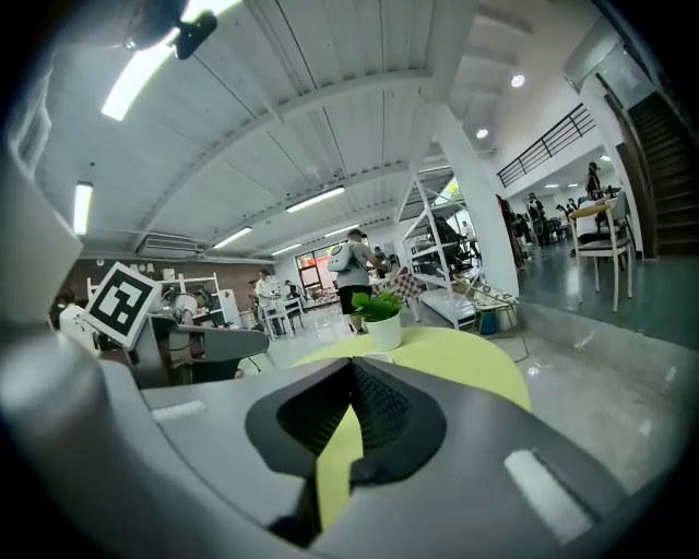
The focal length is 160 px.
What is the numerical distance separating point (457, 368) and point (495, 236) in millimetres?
1618

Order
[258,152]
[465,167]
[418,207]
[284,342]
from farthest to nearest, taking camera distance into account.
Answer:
[284,342] → [418,207] → [258,152] → [465,167]

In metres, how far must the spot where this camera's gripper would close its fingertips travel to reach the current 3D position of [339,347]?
0.500

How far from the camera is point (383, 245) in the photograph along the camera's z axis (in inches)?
183.88

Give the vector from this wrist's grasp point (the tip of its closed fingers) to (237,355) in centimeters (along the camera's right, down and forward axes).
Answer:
(-10.9, 2.6, 3.2)

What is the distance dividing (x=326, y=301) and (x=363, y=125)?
3.879 m

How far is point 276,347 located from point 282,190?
9.766ft

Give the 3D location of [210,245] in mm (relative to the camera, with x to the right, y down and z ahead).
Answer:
(-3716, -841, 3499)

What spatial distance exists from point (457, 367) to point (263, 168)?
9.631ft

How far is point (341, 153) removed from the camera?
7.224ft

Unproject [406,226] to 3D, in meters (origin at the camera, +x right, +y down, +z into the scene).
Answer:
(1.474, -1.360, 4.195)

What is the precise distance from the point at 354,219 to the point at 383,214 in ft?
2.804

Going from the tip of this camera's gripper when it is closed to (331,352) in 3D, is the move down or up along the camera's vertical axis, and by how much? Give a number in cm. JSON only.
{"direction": "down", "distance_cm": 21.0}

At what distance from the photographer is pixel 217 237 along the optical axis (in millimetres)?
3442

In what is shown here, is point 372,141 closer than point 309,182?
Yes

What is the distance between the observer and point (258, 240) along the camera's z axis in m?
4.543

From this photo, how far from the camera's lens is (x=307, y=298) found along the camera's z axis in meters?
4.330

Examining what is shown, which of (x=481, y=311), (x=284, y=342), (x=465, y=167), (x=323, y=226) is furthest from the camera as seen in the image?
(x=323, y=226)

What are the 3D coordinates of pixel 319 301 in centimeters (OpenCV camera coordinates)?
(-87.3, 66.8, 434.8)

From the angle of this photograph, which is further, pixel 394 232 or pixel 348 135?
pixel 394 232

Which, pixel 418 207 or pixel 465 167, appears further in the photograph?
pixel 418 207

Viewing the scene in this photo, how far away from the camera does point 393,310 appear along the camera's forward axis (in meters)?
0.456

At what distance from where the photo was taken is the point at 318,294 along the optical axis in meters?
4.364

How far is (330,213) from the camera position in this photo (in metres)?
4.288

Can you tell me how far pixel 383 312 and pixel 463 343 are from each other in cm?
22.4

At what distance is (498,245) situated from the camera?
124.9 centimetres

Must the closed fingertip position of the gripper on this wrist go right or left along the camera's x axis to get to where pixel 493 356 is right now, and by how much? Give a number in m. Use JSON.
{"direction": "right", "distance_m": 0.296}
